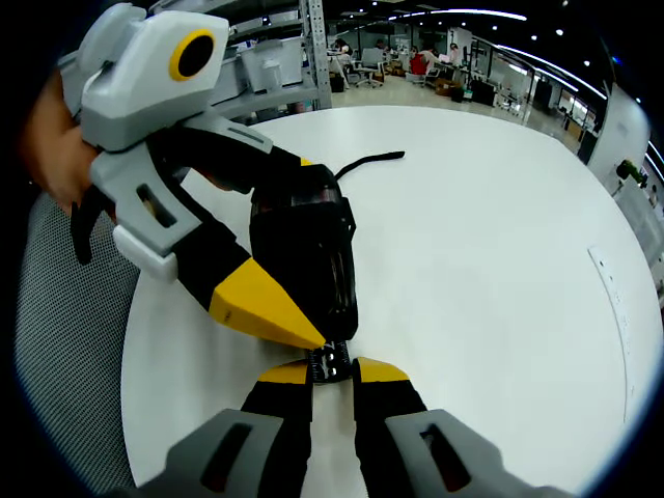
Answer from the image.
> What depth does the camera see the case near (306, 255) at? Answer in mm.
90
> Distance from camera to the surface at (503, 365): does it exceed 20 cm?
No.
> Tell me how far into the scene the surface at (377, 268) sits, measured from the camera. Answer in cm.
16.2
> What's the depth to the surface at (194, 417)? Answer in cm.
10.0
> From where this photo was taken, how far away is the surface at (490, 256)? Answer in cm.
15.9
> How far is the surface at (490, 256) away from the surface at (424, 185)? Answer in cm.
10.5
